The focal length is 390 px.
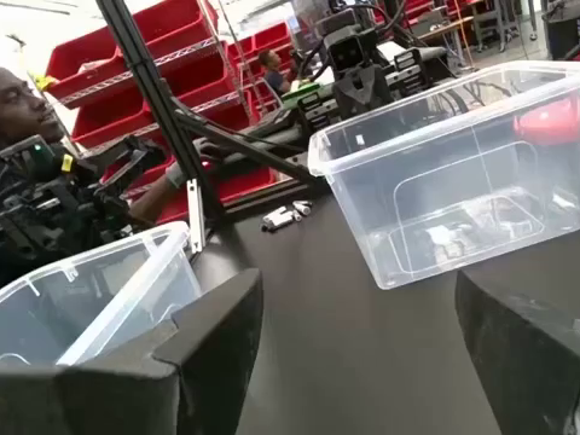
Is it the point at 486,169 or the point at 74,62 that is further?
the point at 74,62

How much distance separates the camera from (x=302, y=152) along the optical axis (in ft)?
3.925

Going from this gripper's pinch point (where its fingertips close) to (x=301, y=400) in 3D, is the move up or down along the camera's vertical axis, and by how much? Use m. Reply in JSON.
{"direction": "down", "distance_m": 0.127}

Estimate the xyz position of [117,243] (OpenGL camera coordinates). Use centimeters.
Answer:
(-15.2, -2.3, -35.7)

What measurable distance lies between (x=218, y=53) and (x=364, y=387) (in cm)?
271.7

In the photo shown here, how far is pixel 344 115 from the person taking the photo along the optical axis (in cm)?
55.4

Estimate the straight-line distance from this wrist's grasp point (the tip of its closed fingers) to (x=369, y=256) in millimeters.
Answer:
278

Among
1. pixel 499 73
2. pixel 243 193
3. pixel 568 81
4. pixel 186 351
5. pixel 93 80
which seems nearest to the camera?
pixel 186 351

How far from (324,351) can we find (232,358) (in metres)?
0.289

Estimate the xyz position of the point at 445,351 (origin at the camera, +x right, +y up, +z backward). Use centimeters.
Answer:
(12.1, -10.4, -29.4)

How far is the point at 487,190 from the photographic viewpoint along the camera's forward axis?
350mm

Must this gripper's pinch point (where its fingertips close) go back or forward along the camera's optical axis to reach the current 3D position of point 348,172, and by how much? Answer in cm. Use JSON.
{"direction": "forward", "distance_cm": 22.5}

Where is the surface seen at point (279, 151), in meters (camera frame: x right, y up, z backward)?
(-0.029, 0.201, -1.205)

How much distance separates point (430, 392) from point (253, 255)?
38.0 centimetres

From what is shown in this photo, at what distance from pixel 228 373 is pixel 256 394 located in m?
0.285

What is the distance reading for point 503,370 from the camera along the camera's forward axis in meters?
0.078

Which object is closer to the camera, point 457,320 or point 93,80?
point 457,320

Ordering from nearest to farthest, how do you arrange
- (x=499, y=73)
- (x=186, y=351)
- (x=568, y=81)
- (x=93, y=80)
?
(x=186, y=351), (x=568, y=81), (x=499, y=73), (x=93, y=80)

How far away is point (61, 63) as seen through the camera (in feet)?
9.420

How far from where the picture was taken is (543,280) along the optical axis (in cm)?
31.8

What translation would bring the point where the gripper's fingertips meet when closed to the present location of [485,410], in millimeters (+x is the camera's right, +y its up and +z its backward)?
(106, -104, -131)

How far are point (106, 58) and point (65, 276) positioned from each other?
2955 mm

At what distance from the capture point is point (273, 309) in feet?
1.463

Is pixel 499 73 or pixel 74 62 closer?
pixel 499 73

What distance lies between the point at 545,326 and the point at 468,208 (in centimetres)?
31.9

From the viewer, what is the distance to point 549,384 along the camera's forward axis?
0.064 meters

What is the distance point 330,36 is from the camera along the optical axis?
554 millimetres
